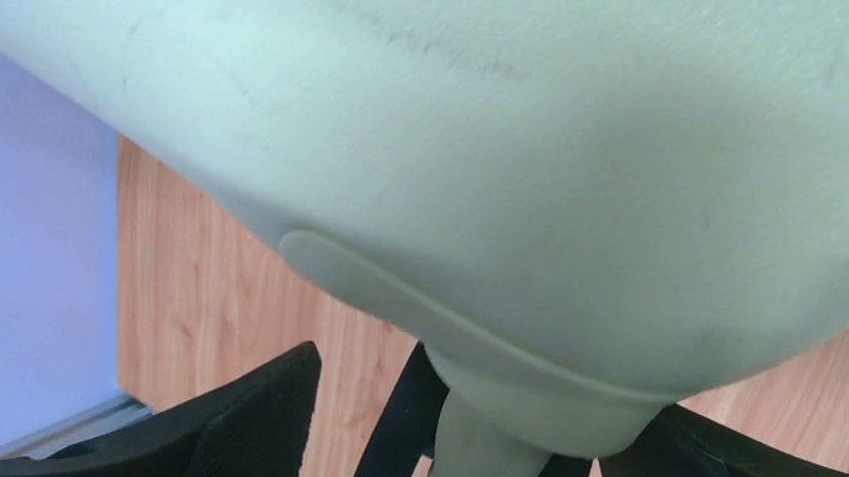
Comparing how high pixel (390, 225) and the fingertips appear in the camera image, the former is higher.
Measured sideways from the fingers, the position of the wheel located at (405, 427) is 9 millimetres to the left.
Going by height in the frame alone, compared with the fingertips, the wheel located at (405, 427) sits lower.
